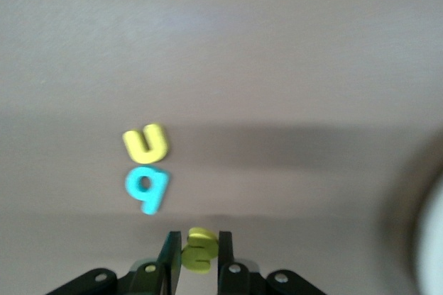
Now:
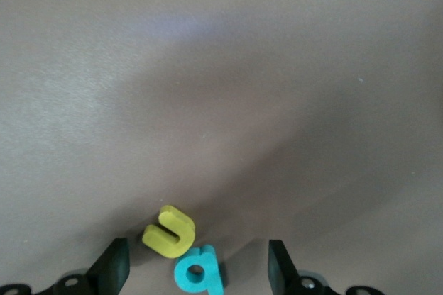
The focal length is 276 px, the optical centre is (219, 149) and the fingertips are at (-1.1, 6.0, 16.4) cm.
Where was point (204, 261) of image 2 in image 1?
[157, 178]
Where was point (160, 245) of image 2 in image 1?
[133, 146]
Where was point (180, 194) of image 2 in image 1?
[170, 121]
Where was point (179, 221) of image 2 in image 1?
[158, 138]
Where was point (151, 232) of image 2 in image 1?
[133, 134]
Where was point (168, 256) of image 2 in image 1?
[134, 158]
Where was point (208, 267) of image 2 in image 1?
[156, 185]
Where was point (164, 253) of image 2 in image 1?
[132, 154]
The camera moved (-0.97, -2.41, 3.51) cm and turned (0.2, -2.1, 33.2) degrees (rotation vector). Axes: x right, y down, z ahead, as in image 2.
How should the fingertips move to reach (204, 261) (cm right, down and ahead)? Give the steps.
In image 1: (157, 178)
Lens distortion: small
Without the rotation = (157, 178) rotated by (-0.2, 2.1, -33.2) degrees = (193, 205)
Shift in y = 205 - 261 = -56 px
Pixels from centre = 205 - 149 = 56 px
Depth = (focal length · move down - pixels from centre · move ahead) / shift = (276 · (-2.41) - 56 · 3.51) / (-56) = (-665.16 - 196.56) / (-56) = -861.72 / (-56) = 15.4 cm
Right of the camera = (x - centre x) · depth / focal length = (204 - 219) · 15.4 / 276 = -0.8 cm
Down from the camera = (y - centre y) · depth / focal length = (261 - 149) · 15.4 / 276 = 6.2 cm
From the fingertips = (right, down, depth) - fingertips = (-0.8, 6.2, 15.4) - (-1.1, 6.0, 16.4) = (0.3, 0.2, -1.0) cm
Between the fingers? yes
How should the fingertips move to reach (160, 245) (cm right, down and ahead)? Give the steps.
In image 1: (133, 146)
Lens distortion: small
Without the rotation = (133, 146) rotated by (-0.2, 2.1, -33.2) degrees = (156, 191)
Shift in y = 191 - 245 = -54 px
Pixels from centre = 191 - 149 = 42 px
Depth = (focal length · move down - pixels from centre · move ahead) / shift = (276 · (-2.41) - 42 · 3.51) / (-54) = (-665.16 - 147.42) / (-54) = -812.58 / (-54) = 15.0 cm
Right of the camera = (x - centre x) · depth / focal length = (160 - 219) · 15.0 / 276 = -3.2 cm
Down from the camera = (y - centre y) · depth / focal length = (245 - 149) · 15.0 / 276 = 5.2 cm
From the fingertips = (right, down, depth) - fingertips = (-3.2, 5.2, 15.0) - (-1.1, 6.0, 16.4) = (-2.1, -0.8, -1.4) cm
Between the fingers? maybe
